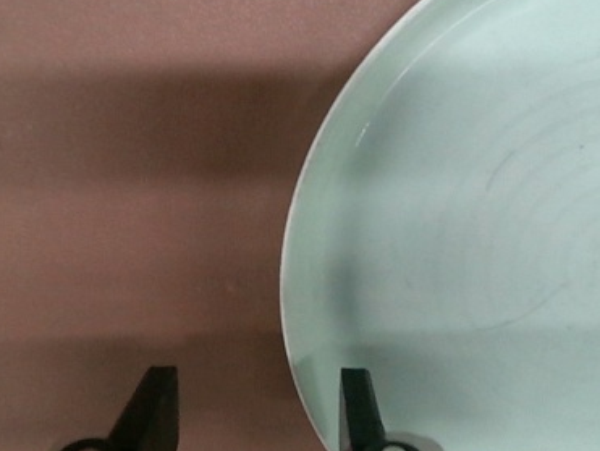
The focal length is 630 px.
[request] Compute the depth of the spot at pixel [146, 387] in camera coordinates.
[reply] ~6.0 inches.
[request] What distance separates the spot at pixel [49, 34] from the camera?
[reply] ~5.9 inches.
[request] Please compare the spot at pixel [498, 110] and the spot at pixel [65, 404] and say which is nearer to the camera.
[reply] The spot at pixel [498, 110].
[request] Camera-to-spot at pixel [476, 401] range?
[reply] ~7.2 inches.
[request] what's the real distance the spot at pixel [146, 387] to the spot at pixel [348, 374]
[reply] ~1.9 inches.
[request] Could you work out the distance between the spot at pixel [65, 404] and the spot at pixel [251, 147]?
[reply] ~3.7 inches.
